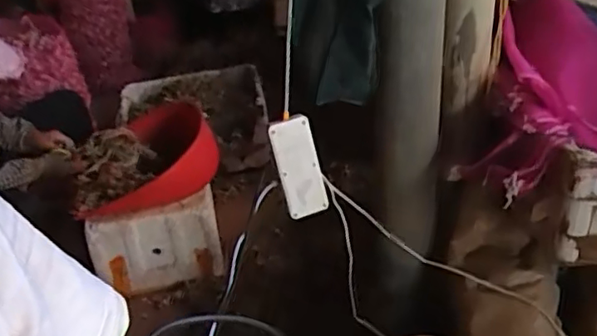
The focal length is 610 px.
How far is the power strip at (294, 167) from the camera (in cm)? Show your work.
Endpoints: (286, 120), (311, 215)
True span ~ 18.4 cm
Span in pixels = sqrt((311 - 286)**2 + (215 - 120)**2) = 98 px
Distance = focal length * true span / span in pixels = 610 * 18.4 / 98 = 114.5 cm
